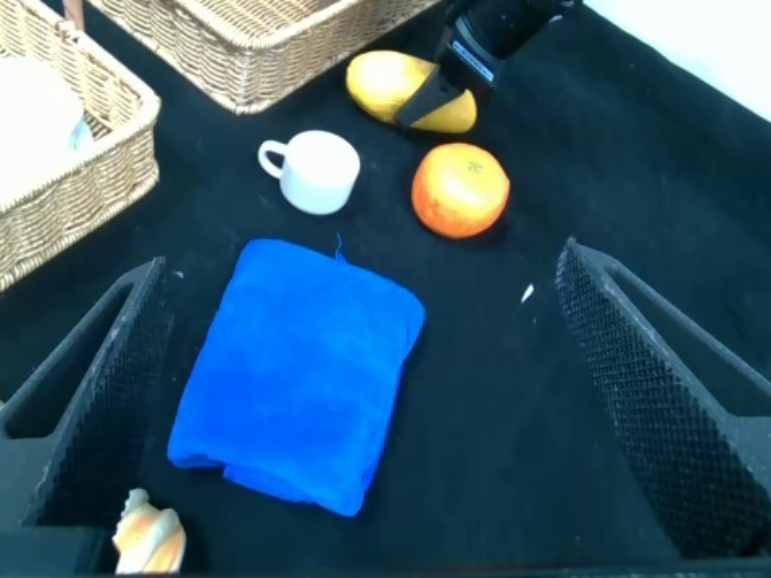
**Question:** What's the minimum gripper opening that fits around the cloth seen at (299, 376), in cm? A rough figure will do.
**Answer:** The cloth seen at (299, 376): about 12 centimeters.

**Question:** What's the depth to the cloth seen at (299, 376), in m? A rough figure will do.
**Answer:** It's roughly 0.29 meters from the lens.

